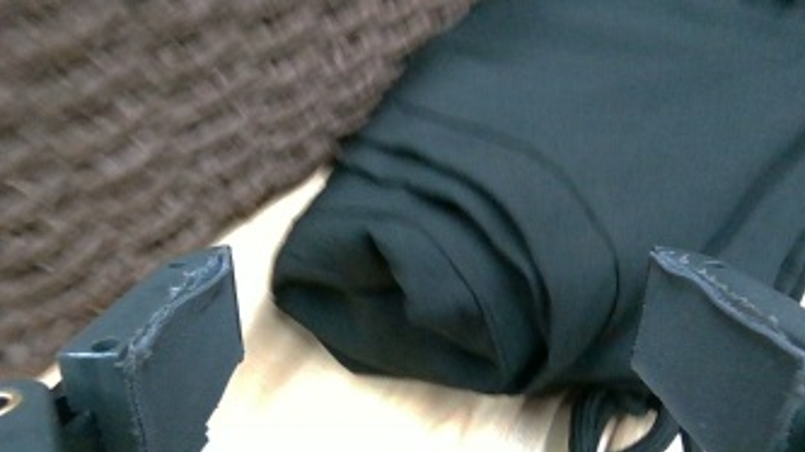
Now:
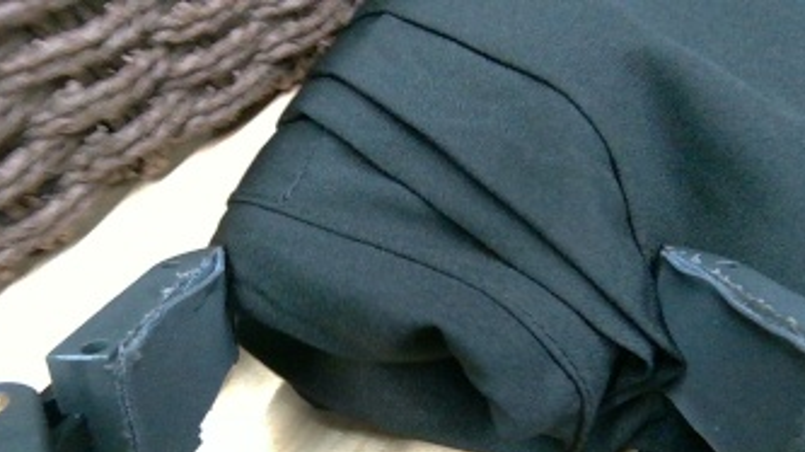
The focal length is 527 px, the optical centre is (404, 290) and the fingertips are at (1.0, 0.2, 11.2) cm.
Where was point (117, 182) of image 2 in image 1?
[224, 223]
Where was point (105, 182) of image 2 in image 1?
[218, 221]
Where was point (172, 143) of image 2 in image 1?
[262, 196]
